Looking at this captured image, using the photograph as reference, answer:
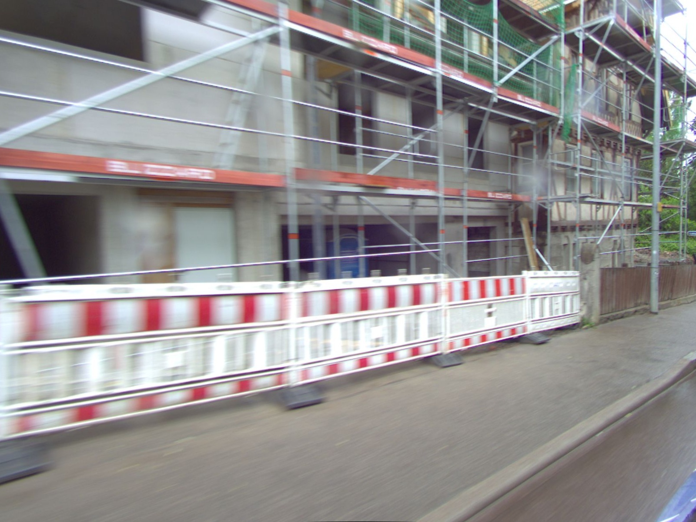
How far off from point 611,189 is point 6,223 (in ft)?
65.6

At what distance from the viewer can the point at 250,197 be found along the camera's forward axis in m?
7.29

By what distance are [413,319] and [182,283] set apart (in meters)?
6.27

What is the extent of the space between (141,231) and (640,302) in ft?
34.9

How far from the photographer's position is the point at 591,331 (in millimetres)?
7593

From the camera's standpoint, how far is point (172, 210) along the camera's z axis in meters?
6.69

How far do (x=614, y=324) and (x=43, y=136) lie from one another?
31.2ft

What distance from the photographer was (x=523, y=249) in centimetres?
1282

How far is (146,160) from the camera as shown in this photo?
5475mm

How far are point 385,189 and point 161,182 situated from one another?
3198mm

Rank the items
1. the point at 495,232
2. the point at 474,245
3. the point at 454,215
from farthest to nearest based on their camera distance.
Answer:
the point at 474,245, the point at 495,232, the point at 454,215

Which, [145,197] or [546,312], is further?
[546,312]

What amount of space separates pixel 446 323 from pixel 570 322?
240 centimetres

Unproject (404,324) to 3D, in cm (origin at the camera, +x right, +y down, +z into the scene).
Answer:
(126, 135, 948)

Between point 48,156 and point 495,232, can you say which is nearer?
point 48,156

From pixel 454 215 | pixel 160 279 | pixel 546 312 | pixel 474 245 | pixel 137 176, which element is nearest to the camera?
pixel 137 176

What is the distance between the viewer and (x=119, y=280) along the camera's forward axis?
6113mm

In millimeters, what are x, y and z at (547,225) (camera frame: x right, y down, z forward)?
(5749, -976, 12226)

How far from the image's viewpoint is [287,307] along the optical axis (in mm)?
4084

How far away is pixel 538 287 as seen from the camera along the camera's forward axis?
7.04m

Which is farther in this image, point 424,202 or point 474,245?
point 474,245

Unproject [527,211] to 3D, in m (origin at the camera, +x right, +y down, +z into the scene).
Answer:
(5.35, -1.44, 12.69)

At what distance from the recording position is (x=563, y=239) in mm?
12912
